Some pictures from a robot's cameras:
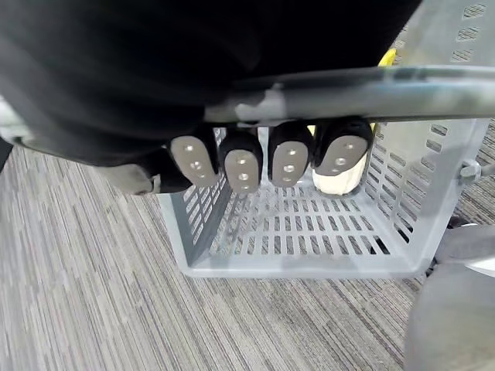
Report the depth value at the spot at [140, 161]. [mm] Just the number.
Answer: 81
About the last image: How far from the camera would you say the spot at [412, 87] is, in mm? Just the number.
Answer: 74
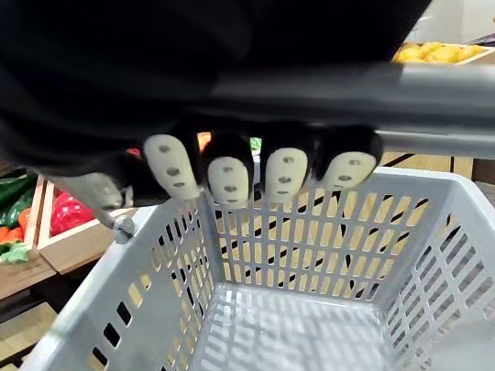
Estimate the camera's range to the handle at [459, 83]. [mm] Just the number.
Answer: 63
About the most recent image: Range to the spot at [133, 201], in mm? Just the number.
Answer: 92
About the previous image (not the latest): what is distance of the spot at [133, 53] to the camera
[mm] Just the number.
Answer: 48
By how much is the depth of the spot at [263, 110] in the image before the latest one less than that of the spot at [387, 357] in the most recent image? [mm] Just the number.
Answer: 227
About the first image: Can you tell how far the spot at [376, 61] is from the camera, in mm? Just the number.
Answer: 66
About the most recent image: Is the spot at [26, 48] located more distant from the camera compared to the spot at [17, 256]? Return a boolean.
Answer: False
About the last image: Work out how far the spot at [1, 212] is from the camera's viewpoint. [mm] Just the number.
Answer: 627
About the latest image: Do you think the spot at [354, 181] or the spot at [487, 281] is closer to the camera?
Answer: spot at [354, 181]
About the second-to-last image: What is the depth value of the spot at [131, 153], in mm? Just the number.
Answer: 69
